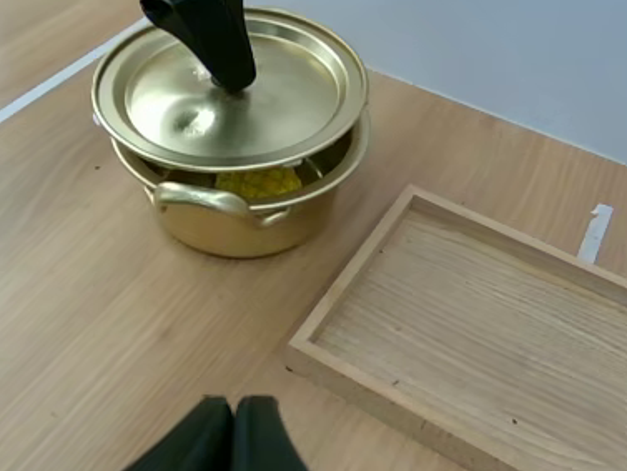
nearer the camera, the spot at (132, 443) or the spot at (326, 77) = spot at (132, 443)
lens-to-spot at (137, 220) distance (millimeters) = 445
closer one (the spot at (153, 117), the spot at (496, 140)) = spot at (153, 117)
lens-to-spot at (251, 368) distance (millimeters) = 372
